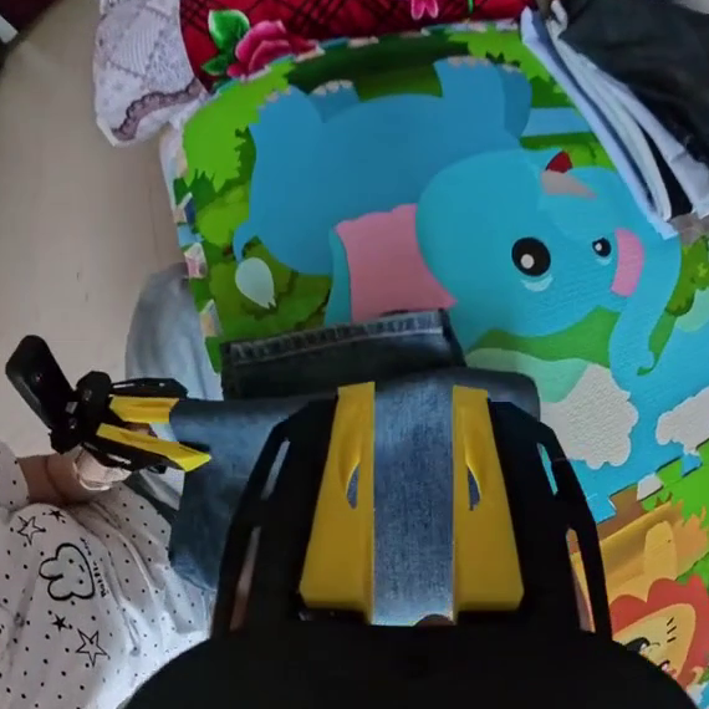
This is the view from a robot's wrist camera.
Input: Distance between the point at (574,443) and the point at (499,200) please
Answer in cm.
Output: 30.7 centimetres
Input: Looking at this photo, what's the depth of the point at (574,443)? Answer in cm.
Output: 34.6 centimetres
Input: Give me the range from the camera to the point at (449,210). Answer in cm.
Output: 38.6 centimetres
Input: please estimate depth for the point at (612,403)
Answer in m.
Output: 0.343 metres
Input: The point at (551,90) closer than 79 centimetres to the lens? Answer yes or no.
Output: Yes
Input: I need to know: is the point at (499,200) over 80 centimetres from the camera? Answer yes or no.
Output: No
